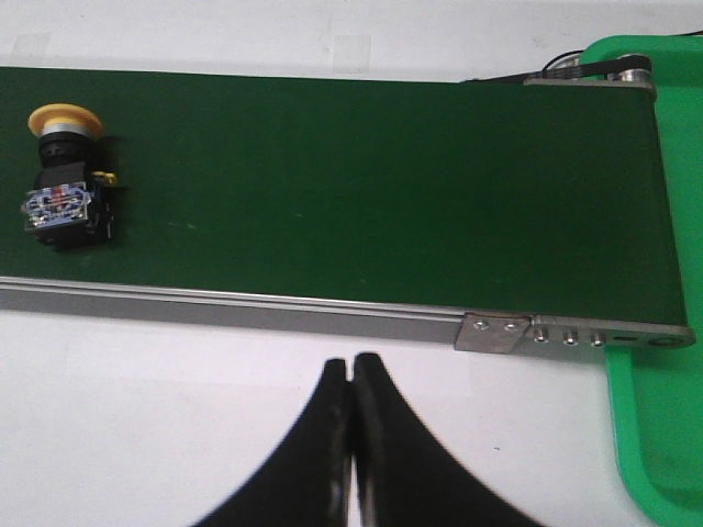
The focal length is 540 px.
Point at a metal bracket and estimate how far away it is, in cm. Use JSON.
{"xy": [487, 332], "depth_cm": 30.0}
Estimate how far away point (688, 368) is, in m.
0.328
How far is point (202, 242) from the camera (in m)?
0.306
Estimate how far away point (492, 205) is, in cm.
30.5
